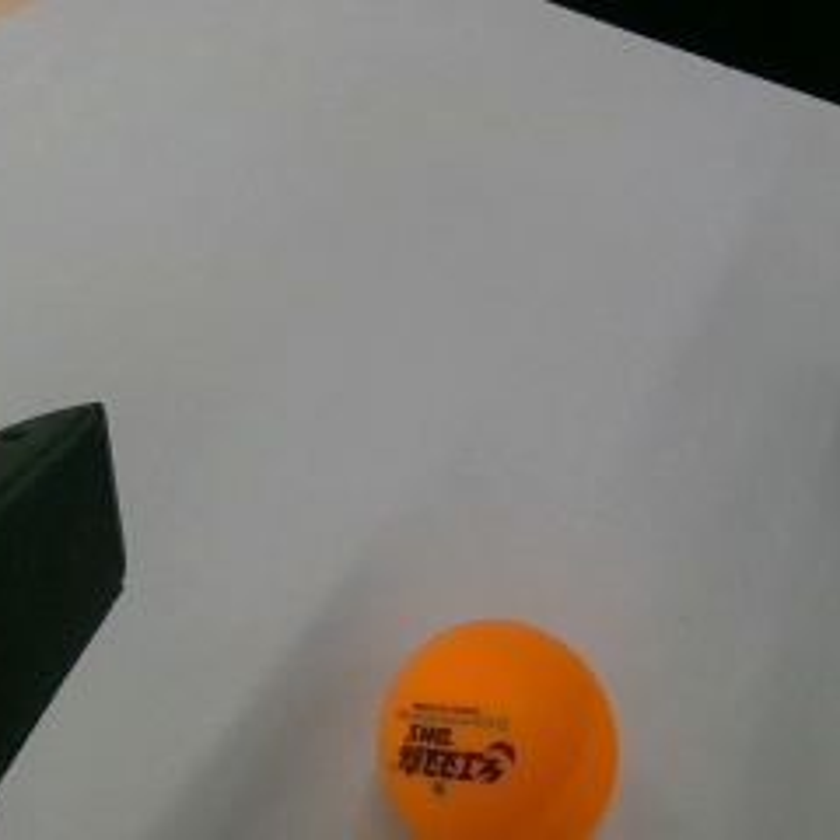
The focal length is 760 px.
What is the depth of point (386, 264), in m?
0.230
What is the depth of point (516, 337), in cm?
21.9
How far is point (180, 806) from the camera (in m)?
0.135
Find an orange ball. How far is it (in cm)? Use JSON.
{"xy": [498, 740], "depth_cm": 11.1}
